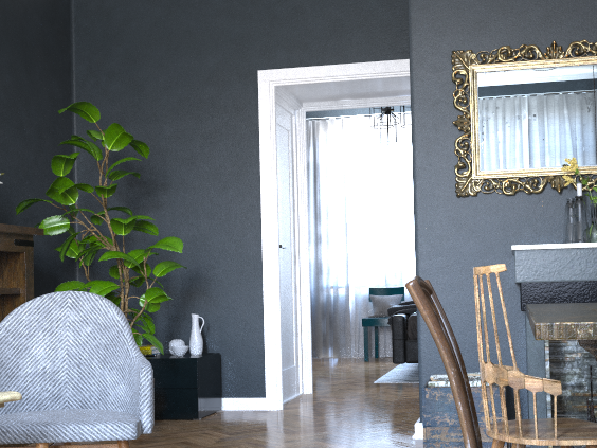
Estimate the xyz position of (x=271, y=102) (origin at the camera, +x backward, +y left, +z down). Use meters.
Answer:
(-6.35, 0.18, -0.82)

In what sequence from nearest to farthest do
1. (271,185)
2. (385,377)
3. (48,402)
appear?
(48,402) < (271,185) < (385,377)

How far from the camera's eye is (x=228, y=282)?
250 inches

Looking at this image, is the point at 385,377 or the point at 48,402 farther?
the point at 385,377

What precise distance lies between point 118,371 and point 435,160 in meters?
2.39

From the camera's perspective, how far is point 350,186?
10850mm

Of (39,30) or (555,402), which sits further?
(39,30)

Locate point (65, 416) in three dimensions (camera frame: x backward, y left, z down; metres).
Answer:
(-2.95, 0.73, 0.61)

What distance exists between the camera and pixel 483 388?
8.80ft

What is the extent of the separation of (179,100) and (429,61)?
2.15 metres

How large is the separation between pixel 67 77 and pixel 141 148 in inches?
52.9

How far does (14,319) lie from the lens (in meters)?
3.19

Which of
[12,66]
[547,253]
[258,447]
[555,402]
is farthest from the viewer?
[12,66]

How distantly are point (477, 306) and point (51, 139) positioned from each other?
14.2 feet

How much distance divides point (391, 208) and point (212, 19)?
4.70 metres

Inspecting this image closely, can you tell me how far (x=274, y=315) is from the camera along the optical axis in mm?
6239

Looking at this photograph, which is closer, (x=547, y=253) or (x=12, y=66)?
(x=547, y=253)

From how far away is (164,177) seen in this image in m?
6.51

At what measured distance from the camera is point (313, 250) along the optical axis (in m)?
10.9

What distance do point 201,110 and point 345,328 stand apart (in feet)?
15.9

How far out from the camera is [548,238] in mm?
4798

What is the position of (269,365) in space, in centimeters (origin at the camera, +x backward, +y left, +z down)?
(-622, 19, 94)

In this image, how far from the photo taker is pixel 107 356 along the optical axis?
10.5 ft
